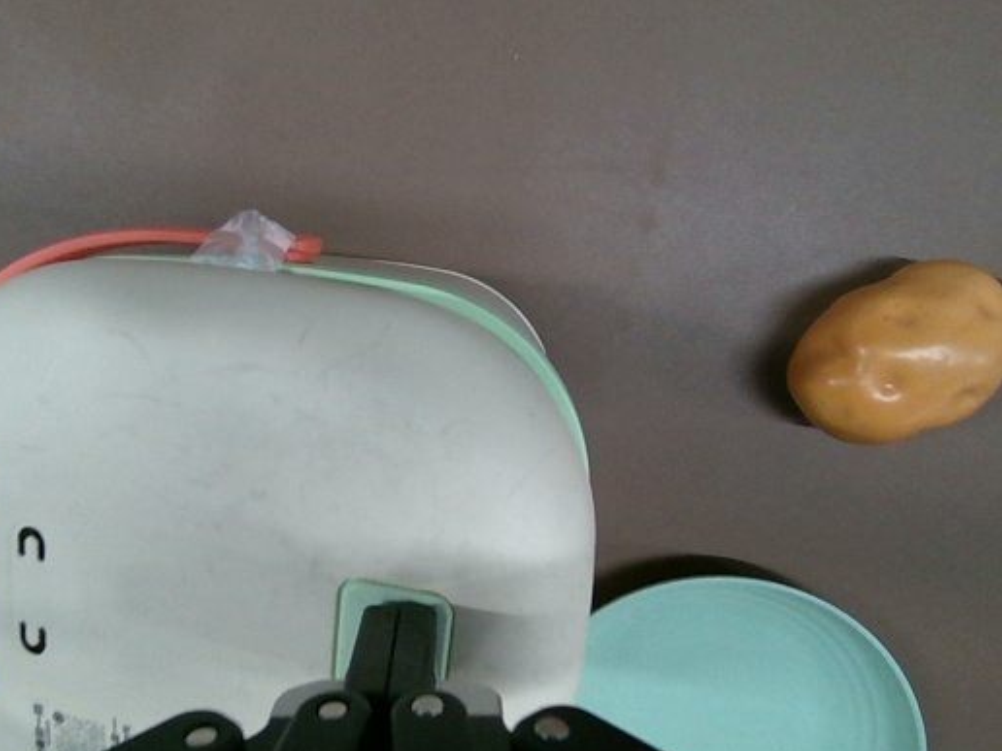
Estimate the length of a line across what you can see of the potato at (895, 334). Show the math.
Physical size ≈ 6.5 cm
Opposite edges: (871, 283), (941, 428)
Size in the image = √((941 − 871)² + (428 − 283)²) = 161 px
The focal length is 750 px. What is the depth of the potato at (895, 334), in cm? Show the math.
Distance from the camera = focal length × physical size / size in the image = 750 × 6.5 / 161 = 30.3 cm
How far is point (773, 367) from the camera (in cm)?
35.0
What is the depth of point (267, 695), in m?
0.19
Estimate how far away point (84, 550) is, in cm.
18.9
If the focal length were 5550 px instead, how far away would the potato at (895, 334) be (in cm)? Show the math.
Distance from the camera = focal length × physical size / size in the image = 5550 × 6.5 / 161 = 224.1 cm
